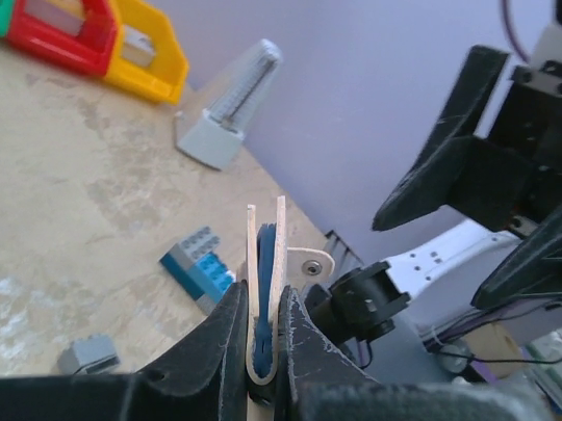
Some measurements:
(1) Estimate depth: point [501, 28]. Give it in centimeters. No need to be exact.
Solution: 62cm
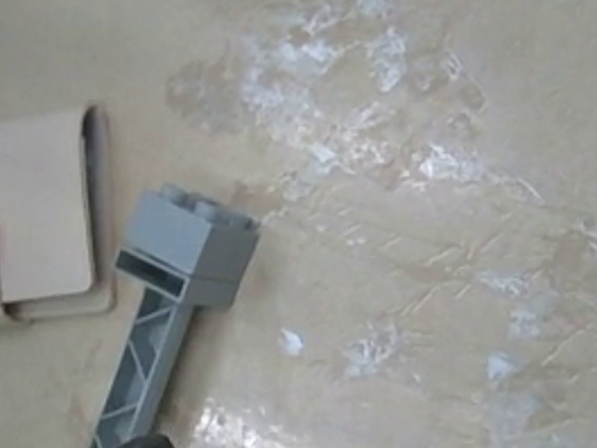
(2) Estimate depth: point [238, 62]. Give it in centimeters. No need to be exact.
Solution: 35cm
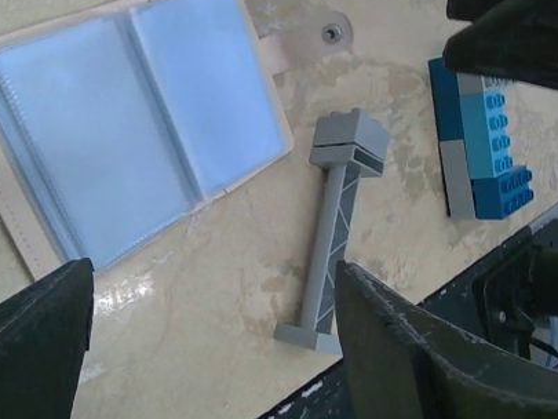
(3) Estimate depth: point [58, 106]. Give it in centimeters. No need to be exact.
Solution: 21cm
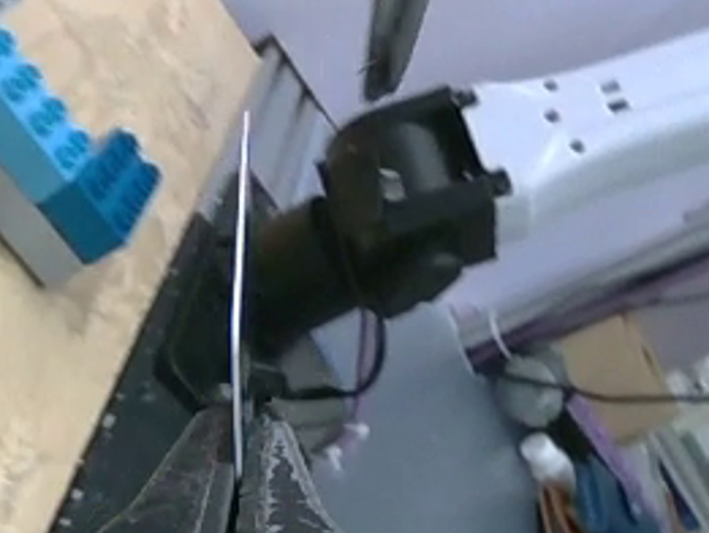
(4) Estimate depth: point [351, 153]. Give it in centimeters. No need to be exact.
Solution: 50cm
